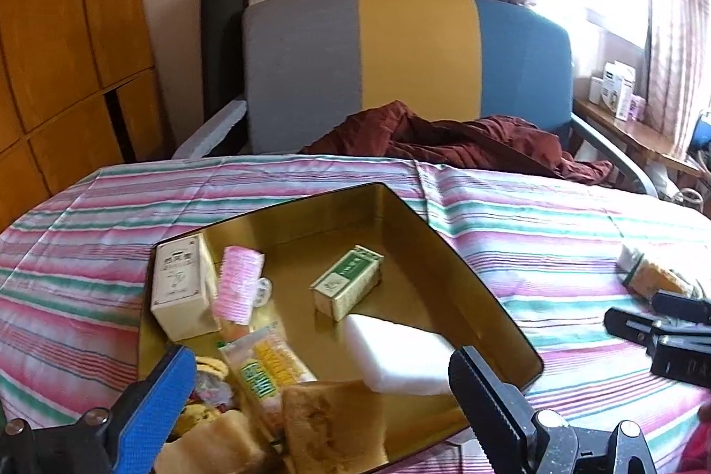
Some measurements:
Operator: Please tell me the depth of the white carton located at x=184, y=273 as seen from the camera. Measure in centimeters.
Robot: 28.7cm
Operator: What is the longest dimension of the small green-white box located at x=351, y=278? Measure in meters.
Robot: 0.077m
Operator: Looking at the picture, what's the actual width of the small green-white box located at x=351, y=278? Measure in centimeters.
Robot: 4.1cm
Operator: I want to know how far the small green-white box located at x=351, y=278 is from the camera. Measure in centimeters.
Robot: 29.2cm
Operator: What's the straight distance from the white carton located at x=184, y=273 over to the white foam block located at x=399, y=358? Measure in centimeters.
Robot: 20.5cm
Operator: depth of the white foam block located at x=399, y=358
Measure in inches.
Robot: 7.2in
